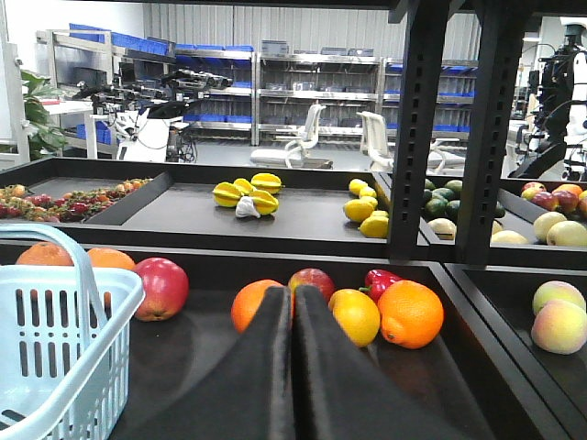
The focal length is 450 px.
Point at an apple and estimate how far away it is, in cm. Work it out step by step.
Pixel: (160, 287)
Edges: (160, 258), (163, 319)
Size in pixels = sqrt((163 - 160)^2 + (319 - 258)^2) = 61 px
Real size ≈ 9.4 cm
Depth = focal length * real size / size in pixels = 450 * 9.4 / 61 = 69.3 cm
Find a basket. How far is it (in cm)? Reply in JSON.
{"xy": [55, 312], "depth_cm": 52.3}
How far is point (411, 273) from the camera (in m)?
0.806
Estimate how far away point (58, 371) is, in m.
0.540
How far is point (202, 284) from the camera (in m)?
0.826
